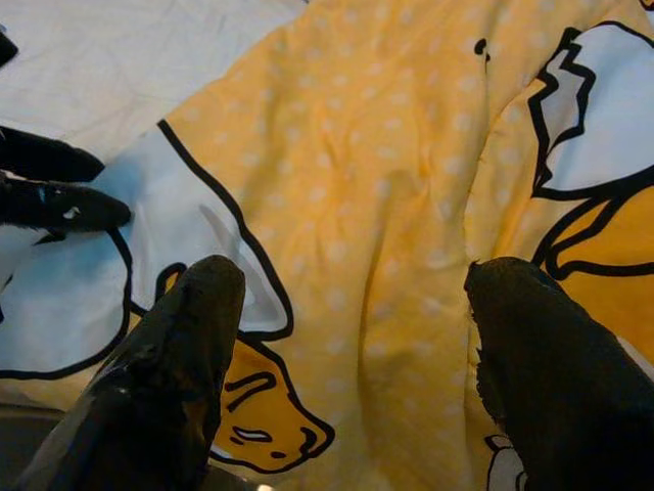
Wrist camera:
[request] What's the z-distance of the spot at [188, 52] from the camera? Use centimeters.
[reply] 34.6 centimeters.
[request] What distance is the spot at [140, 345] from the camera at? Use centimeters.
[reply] 6.5 centimeters.
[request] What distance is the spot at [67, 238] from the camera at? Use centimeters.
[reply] 25.5 centimeters.
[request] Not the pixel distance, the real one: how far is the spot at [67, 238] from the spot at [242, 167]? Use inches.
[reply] 4.6 inches.
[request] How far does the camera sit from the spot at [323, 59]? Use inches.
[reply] 11.5 inches.
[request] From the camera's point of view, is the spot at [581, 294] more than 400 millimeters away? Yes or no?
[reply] No.
